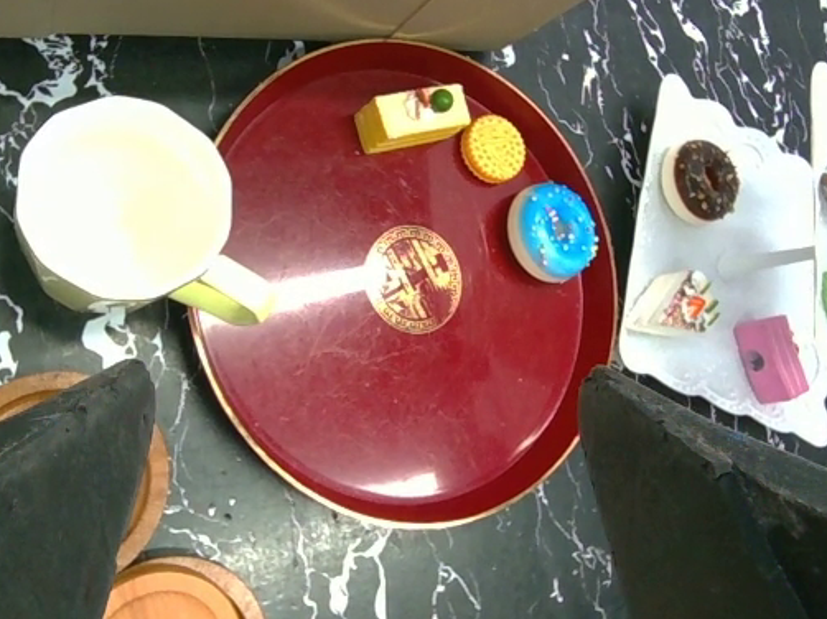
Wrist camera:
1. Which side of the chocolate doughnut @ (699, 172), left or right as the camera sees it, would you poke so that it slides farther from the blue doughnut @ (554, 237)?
Left
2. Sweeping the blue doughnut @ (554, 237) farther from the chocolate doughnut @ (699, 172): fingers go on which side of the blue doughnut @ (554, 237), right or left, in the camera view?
Right
